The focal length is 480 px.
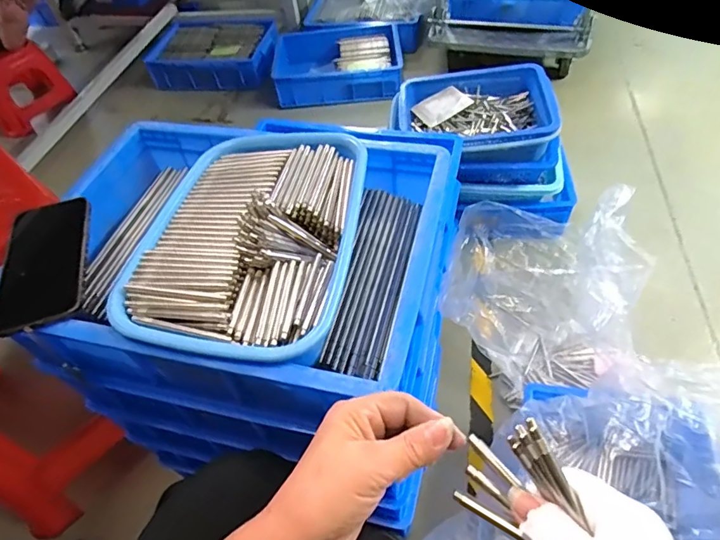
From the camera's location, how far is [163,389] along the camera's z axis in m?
0.49

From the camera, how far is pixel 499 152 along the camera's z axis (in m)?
0.94

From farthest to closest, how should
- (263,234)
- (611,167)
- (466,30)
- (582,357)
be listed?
(466,30), (611,167), (582,357), (263,234)

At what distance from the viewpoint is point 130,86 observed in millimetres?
1606

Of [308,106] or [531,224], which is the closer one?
[531,224]

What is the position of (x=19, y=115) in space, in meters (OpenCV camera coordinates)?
(-1.122, -0.509, 1.597)

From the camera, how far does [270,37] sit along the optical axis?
5.529 ft

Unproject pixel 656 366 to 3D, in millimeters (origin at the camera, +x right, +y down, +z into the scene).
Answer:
(408, 132, 665)

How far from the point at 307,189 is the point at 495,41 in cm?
114.9

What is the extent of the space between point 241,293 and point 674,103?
1.51 meters

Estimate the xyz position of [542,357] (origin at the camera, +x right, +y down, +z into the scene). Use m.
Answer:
(0.334, 0.160, 0.888)

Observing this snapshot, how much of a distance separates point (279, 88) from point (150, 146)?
100.3 centimetres

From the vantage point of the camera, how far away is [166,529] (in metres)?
0.36

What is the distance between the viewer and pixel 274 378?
0.38 m

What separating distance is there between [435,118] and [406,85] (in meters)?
0.13

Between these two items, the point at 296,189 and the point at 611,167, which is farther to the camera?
the point at 611,167

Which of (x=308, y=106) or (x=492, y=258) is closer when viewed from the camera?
(x=492, y=258)

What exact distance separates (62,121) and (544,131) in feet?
4.39

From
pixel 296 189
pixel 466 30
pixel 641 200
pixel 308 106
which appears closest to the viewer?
pixel 296 189

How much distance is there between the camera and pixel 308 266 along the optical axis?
0.46m

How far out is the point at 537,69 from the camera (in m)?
1.03

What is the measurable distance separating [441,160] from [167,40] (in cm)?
160.7

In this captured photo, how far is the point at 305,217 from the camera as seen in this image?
502 millimetres
